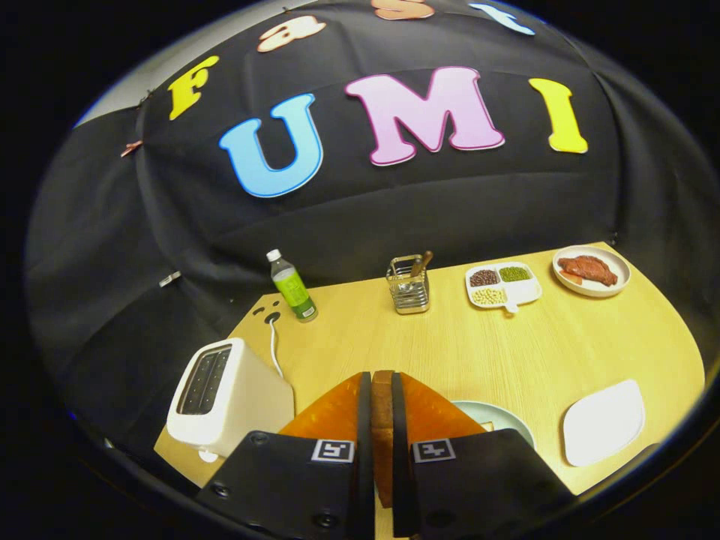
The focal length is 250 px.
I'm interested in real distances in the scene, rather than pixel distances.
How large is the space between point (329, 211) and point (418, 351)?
479 mm

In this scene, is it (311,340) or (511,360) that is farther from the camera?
(311,340)

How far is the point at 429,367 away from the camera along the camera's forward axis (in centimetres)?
36.5

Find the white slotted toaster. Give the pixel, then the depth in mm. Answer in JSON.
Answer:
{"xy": [224, 397], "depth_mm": 211}

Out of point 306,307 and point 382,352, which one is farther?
point 306,307

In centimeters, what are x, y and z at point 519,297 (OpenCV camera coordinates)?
(31.5, 6.0, 41.3)

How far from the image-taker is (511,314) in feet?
1.318

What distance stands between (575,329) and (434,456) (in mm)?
436

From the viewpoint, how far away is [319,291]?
732 millimetres

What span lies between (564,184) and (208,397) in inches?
36.24

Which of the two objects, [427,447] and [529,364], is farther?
[529,364]

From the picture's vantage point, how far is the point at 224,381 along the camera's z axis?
23.3 cm

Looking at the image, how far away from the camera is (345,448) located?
0.064m

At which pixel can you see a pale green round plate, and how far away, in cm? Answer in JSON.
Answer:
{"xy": [505, 421], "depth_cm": 20.5}

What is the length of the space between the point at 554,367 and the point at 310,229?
27.55 inches

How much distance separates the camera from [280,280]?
0.563 meters

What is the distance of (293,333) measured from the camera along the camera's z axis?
565mm

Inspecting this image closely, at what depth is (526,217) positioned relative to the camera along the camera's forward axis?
1.817 ft

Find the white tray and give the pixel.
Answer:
[603, 421]

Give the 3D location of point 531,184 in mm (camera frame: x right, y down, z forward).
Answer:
(450, -272, 505)
